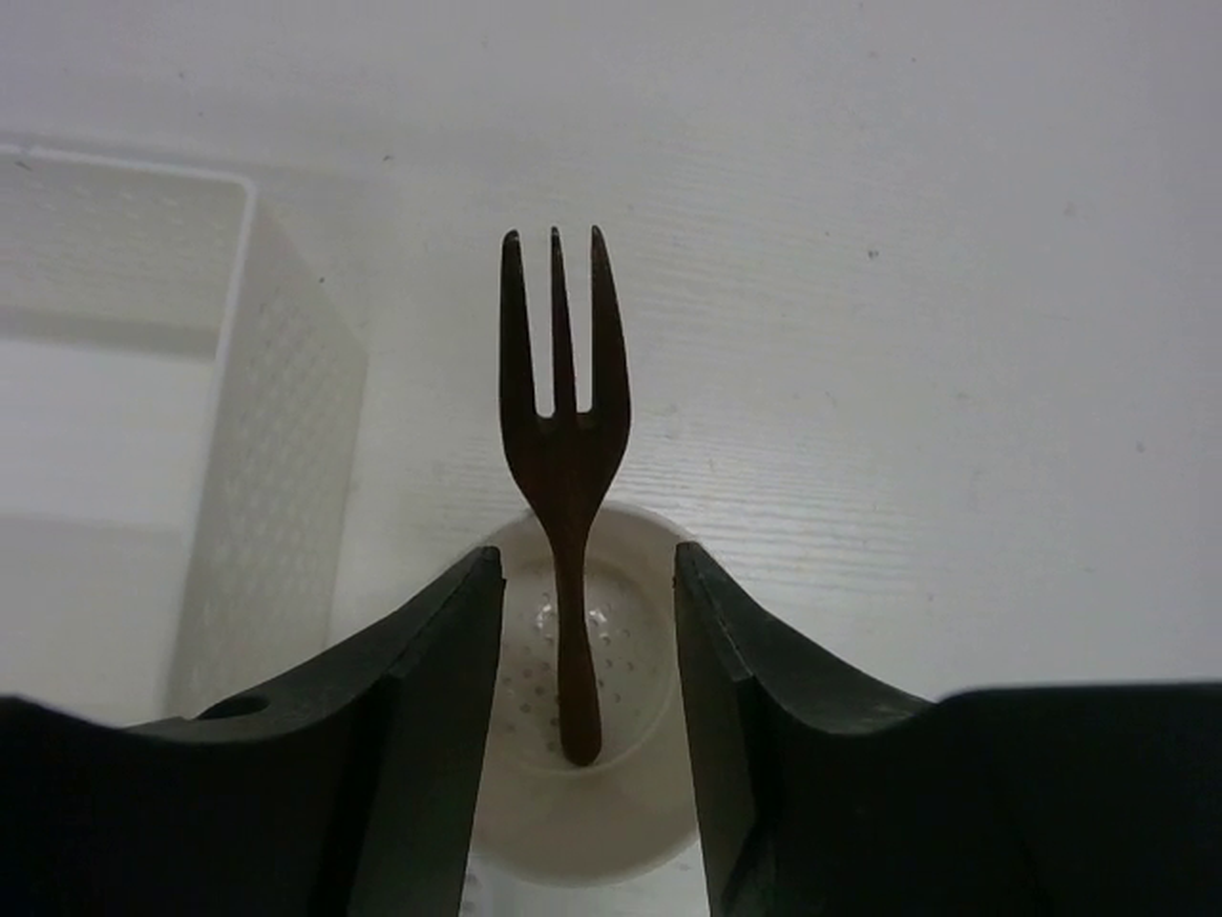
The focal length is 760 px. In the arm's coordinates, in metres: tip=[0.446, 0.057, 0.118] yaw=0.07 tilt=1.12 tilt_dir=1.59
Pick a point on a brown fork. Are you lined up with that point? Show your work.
Brown fork: at (566, 453)
Going straight down, the gripper lands at: (588, 561)
Gap right in the image ≈ -0.005 m
Gap up in the image ≈ 0.018 m
Image right, in the arm's axes = (cos(yaw), sin(yaw)) = (cos(0.07), sin(0.07)) = (0.998, 0.070)
Image up, in the arm's axes = (-sin(yaw), cos(yaw)) = (-0.070, 0.998)
Move = gap right · image right + gap up · image up = -0.005 · (0.998, 0.070) + 0.018 · (-0.070, 0.998) = (-0.006, 0.018) m
New position = tip + move = (0.446, 0.057) + (-0.006, 0.018) = (0.440, 0.075) m
Length of the move = √((-0.006)² + 0.018²) = 0.019 m
Lined up (within 0.02 m)? 0.019 < 0.02, so yes
